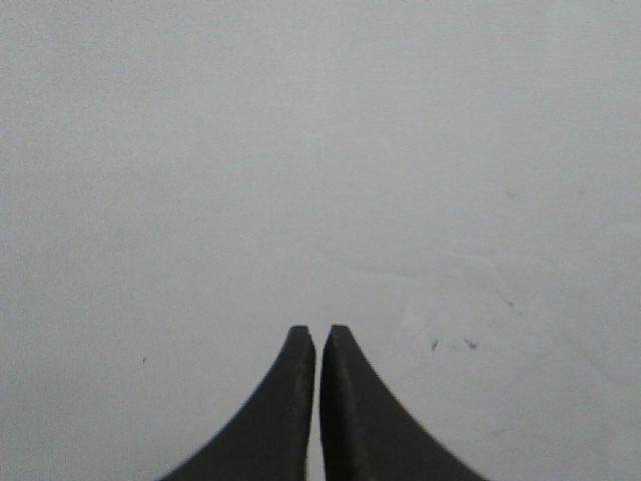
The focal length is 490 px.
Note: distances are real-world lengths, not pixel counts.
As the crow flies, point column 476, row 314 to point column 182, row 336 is 150 mm.
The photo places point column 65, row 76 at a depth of 254 mm.
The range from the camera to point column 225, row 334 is 257 mm.
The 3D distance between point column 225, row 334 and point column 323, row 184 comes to 92 mm.
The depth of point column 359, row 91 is 245 mm.
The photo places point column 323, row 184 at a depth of 251 mm.
